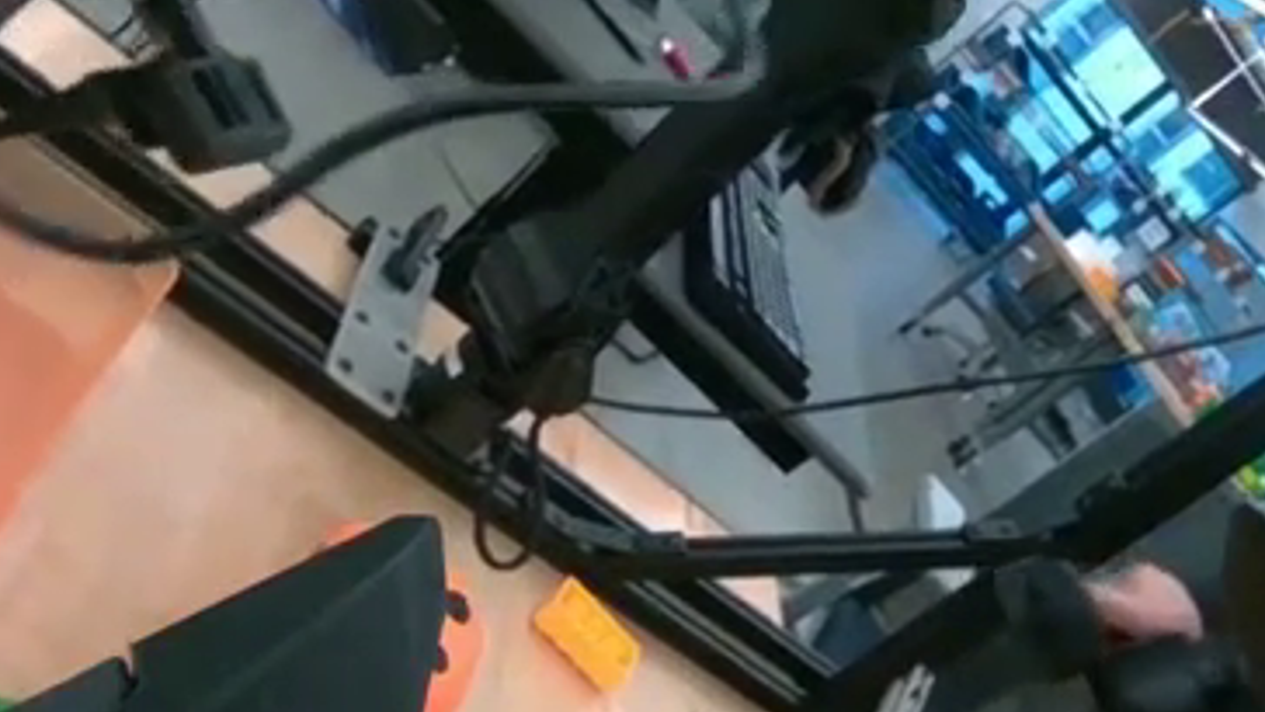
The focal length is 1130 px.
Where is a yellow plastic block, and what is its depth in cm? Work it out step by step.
Position in the image: (571, 619)
Endpoints: (552, 598), (628, 675)
Size in the image = sqrt((628 - 552)^2 + (675 - 598)^2) = 108 px
True size ≈ 6.4 cm
Distance = focal length * true size / size in the image = 1130 * 6.4 / 108 = 67.0 cm
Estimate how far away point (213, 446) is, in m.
0.550
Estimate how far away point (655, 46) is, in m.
1.181
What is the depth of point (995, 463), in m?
4.426
